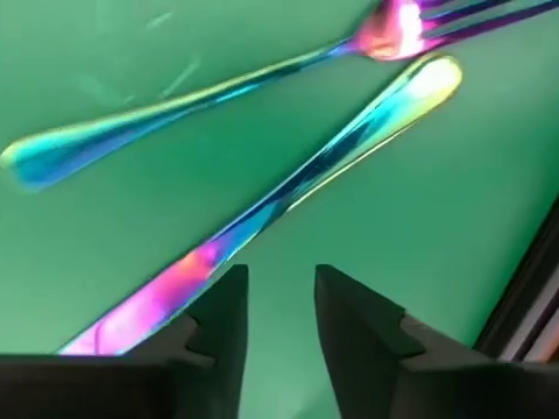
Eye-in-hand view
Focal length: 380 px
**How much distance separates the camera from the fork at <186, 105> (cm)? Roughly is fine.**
About 14 cm.

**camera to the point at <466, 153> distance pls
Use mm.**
About 161 mm.

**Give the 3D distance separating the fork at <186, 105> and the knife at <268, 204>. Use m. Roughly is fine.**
About 0.05 m.

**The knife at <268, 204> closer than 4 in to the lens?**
No.

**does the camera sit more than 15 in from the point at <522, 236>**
No.

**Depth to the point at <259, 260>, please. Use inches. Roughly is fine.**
About 7 in.

